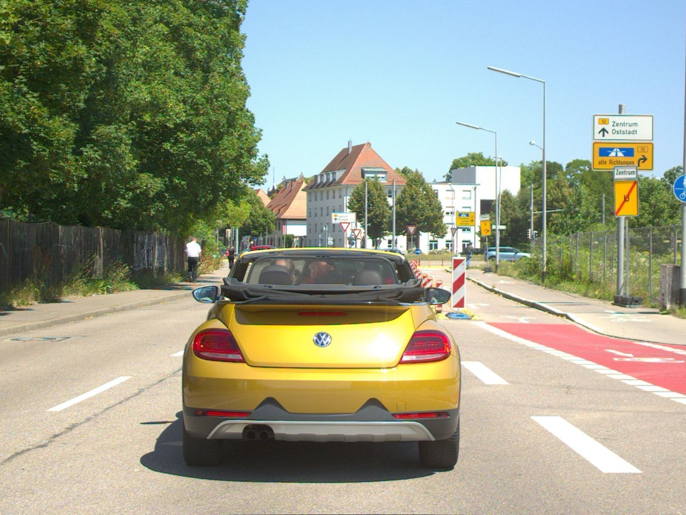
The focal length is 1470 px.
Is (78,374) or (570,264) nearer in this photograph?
(78,374)

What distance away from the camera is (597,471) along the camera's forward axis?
10027 millimetres

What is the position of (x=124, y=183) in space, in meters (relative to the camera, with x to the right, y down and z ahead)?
(-5.88, -1.96, 39.42)

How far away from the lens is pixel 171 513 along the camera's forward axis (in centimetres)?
840

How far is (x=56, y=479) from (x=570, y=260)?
5348 cm

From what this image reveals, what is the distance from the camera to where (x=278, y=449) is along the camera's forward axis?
8.40m

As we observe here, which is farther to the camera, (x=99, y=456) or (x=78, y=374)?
(x=78, y=374)

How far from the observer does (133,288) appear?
44047mm

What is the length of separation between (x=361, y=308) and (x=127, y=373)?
8.78 metres

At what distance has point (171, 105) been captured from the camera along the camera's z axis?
131 feet

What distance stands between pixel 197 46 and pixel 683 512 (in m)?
41.4

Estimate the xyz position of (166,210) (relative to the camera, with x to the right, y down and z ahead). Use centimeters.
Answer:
(-548, -147, 4561)

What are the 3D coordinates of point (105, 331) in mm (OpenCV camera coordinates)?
(-4319, 1335, 26732)

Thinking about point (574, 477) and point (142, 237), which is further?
point (142, 237)

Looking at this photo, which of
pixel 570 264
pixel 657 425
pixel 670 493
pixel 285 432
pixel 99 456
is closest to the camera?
pixel 285 432

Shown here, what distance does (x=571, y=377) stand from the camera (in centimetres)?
1744

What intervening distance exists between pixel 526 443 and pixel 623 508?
2.76 meters

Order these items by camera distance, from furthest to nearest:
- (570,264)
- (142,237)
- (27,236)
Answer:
1. (570,264)
2. (142,237)
3. (27,236)

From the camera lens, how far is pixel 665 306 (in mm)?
35833

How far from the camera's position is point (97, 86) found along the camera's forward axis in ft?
102

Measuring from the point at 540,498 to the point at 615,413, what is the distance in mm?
4686

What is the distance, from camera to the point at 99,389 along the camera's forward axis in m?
15.5

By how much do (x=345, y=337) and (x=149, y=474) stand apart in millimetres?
2009
